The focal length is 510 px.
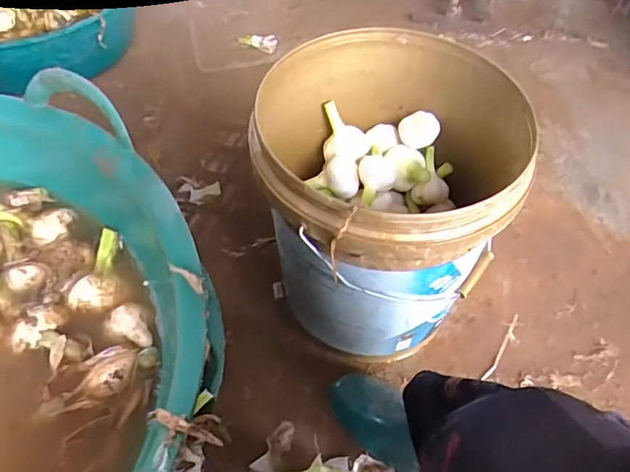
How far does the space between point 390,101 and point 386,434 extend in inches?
18.52

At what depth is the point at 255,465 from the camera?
27.06 inches

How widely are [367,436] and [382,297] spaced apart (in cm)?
20.6

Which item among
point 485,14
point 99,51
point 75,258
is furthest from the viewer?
point 485,14

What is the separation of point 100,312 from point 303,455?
1.211ft

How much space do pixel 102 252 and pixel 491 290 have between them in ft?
2.194

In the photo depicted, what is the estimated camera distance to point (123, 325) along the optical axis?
0.482 meters

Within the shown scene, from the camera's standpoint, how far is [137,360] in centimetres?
46.5

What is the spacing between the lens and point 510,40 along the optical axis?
147.2cm

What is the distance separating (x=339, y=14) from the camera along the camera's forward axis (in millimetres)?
1565

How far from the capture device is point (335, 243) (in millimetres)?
502

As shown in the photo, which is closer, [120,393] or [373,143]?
[120,393]

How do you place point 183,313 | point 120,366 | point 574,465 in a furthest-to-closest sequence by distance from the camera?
point 120,366 > point 183,313 > point 574,465

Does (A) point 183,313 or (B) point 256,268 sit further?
(B) point 256,268

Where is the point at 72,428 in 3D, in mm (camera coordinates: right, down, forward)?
(-199, 159, 434)

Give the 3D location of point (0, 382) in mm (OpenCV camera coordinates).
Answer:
(-269, 126, 455)

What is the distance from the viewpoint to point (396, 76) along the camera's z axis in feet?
2.344

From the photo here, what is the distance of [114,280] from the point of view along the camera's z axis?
51.3 centimetres

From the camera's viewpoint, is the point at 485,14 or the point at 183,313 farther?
the point at 485,14

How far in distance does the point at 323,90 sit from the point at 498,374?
52.9 centimetres

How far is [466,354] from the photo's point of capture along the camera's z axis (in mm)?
817

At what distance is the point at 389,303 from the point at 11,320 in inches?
15.48

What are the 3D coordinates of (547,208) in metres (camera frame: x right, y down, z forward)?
(0.513, -0.060, 1.081)
